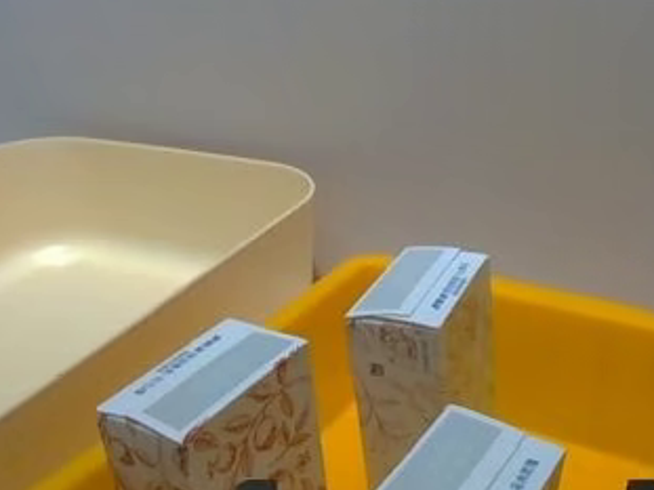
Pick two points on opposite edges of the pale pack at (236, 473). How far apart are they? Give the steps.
Real span ≈ 6.8 cm
Edges: (118, 489), (322, 462)
Span in pixels = √((322 − 118)² + (489 − 462)²) = 206 px
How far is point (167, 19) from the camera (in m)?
0.487
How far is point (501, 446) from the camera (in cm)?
21.6
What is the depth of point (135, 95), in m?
0.524
